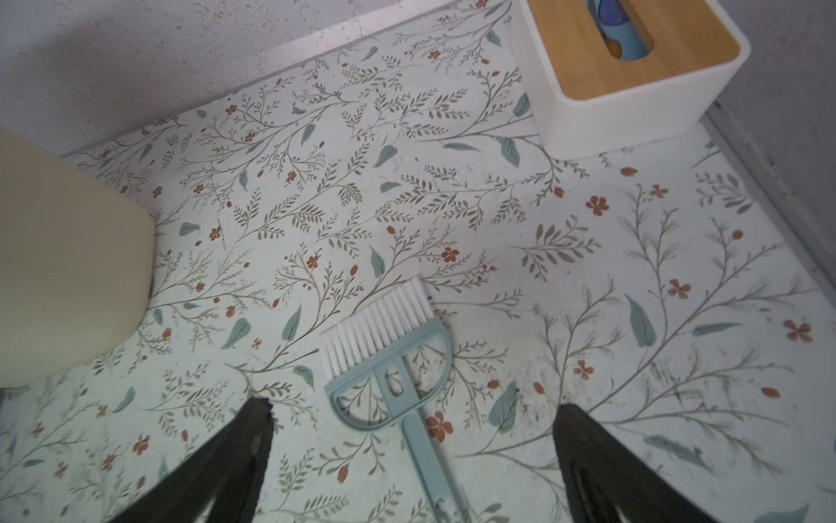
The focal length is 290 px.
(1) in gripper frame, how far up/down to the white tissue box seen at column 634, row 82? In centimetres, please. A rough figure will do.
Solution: It's 10 centimetres up in the gripper's frame.
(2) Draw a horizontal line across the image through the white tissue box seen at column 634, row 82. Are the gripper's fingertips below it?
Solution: Yes.
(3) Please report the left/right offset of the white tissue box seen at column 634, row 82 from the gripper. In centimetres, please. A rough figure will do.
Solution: It's 16 centimetres to the right.
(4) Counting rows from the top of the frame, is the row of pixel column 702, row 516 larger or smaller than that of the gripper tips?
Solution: The row number is larger for pixel column 702, row 516.
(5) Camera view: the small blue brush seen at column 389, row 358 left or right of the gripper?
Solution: Should be left.
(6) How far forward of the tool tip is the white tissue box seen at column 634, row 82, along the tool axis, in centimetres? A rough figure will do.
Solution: 17 centimetres from the fingertips.
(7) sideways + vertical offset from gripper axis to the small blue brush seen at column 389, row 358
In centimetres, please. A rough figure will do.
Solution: You'd move 2 centimetres to the left and 9 centimetres down.
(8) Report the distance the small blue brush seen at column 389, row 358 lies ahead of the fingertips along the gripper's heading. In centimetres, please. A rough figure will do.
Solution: Roughly 11 centimetres.
